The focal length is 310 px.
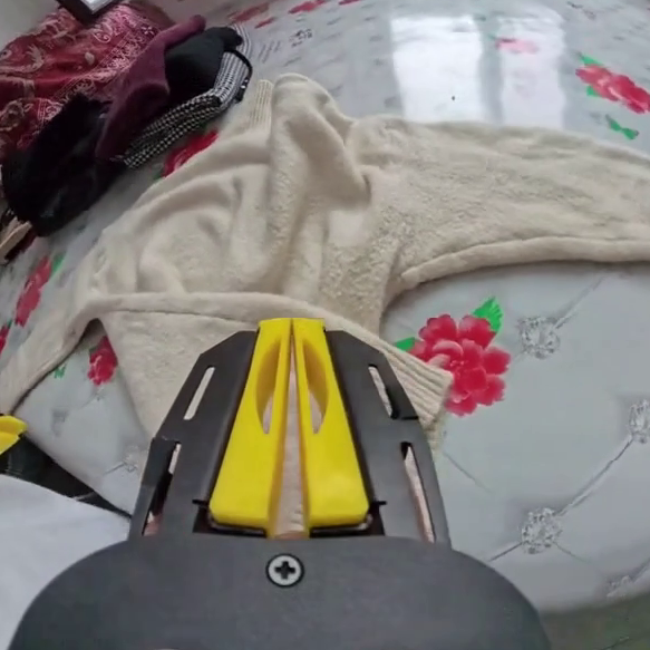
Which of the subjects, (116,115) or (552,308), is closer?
(552,308)

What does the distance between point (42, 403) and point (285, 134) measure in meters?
0.56

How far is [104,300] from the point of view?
1.104 ft

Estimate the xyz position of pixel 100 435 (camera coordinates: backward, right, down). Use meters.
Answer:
(-0.297, -0.264, 0.134)

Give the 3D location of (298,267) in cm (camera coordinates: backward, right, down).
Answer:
(-29.6, -2.5, -5.5)

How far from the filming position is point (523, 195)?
0.872 feet

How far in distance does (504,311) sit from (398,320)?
9.1 cm

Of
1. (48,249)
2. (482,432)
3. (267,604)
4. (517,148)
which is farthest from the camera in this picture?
(48,249)

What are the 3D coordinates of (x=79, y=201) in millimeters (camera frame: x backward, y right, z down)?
(-557, -569, -302)

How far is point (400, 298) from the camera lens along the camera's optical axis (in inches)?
10.63

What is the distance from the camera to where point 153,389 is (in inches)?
11.17

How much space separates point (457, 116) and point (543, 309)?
26.6 centimetres

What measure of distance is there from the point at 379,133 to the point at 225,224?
0.21 meters

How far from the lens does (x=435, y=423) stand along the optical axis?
22.1 cm

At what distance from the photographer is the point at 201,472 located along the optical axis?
6.3 cm

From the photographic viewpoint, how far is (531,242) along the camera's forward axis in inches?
9.71

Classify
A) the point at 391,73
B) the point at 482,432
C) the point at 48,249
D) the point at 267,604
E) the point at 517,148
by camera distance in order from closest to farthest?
1. the point at 267,604
2. the point at 482,432
3. the point at 517,148
4. the point at 391,73
5. the point at 48,249

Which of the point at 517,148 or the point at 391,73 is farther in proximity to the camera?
the point at 391,73

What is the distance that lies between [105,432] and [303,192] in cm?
35.6

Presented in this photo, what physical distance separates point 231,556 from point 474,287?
26.7cm

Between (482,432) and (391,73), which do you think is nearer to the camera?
(482,432)

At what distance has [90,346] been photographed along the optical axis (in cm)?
37.0

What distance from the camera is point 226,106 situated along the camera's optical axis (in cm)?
51.0
